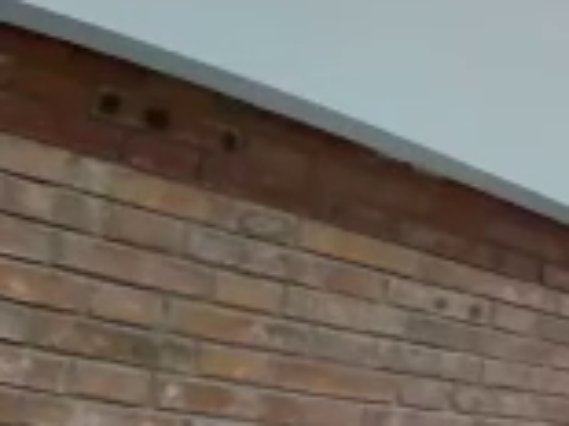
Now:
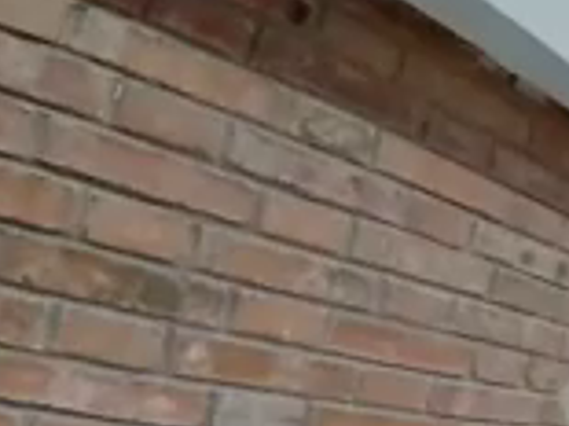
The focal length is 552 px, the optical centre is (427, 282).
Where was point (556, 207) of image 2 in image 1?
[463, 261]
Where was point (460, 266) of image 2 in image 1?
[379, 315]
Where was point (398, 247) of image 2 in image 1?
[323, 305]
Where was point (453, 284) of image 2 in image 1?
[374, 330]
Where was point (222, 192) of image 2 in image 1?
[183, 276]
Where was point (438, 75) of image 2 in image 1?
[343, 171]
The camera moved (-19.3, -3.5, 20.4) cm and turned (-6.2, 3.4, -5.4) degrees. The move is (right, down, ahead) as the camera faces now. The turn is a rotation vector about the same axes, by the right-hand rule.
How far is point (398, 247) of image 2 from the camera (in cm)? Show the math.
Match in image 1: (323, 305)
Lens distortion: small
With the camera's turn undone = (323, 305) rotated by (6.2, -3.4, 5.4) degrees = (289, 234)
Parallax in x = 289 - 398 = -109 px
Pixels from centre = 289 - 427 = -138 px
Depth = (focal length · move right - pixels from centre · move ahead) / parallax = (552 · (-19.3) - (-138) · 20.4) / (-109) = (-10653.6 - (-2815.2)) / (-109) = -7838.4 / (-109) = 71.9 cm
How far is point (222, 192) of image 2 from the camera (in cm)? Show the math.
Match in image 1: (183, 276)
Lens distortion: too large to triangulate
Estimated depth ≈ 57.3 cm
